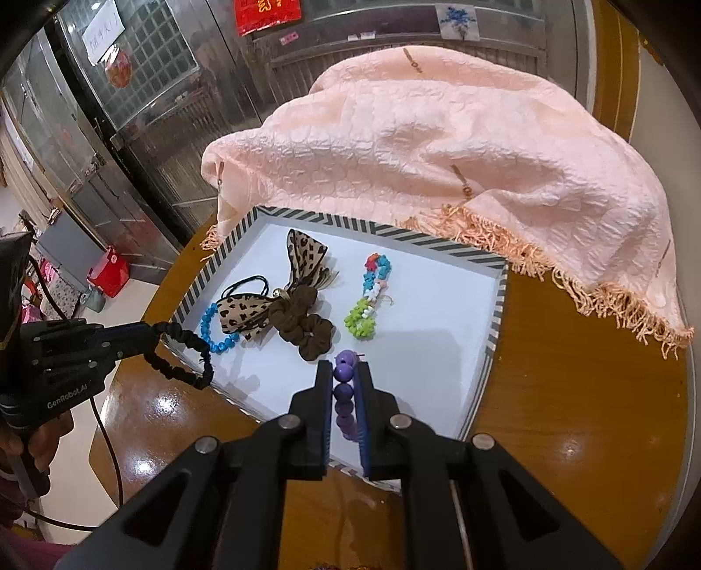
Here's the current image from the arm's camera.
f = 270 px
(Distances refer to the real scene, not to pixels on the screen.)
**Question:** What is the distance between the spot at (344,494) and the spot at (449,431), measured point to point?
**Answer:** 10.4 centimeters

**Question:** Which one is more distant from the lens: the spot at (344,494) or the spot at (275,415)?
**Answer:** the spot at (275,415)

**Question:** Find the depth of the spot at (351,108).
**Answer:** 31.1 centimeters

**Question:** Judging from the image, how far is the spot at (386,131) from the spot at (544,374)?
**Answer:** 31.8 centimeters

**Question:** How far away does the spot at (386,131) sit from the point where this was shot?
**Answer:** 27.7 centimeters

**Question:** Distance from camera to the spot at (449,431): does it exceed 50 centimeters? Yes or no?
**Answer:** no

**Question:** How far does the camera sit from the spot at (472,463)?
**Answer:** 5.9 centimeters

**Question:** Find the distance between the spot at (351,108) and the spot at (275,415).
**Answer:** 39.6 centimeters

